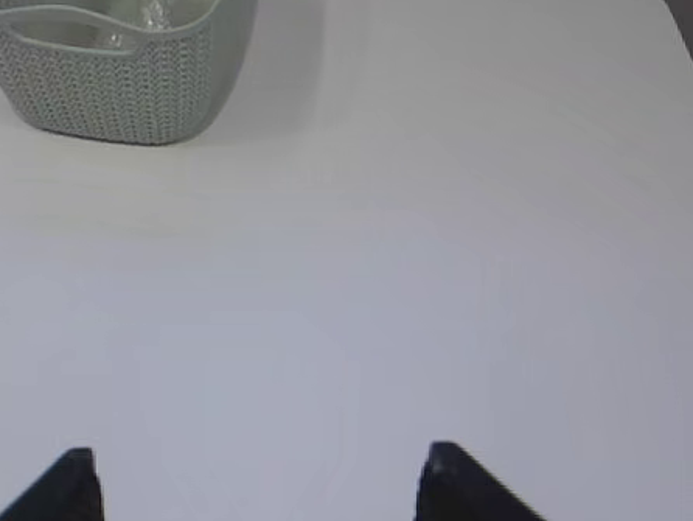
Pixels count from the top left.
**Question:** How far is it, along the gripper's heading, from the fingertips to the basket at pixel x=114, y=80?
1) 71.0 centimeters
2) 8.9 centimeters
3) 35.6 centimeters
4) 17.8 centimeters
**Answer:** 3

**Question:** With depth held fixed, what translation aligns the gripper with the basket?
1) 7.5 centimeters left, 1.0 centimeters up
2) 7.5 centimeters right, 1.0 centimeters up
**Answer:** 1

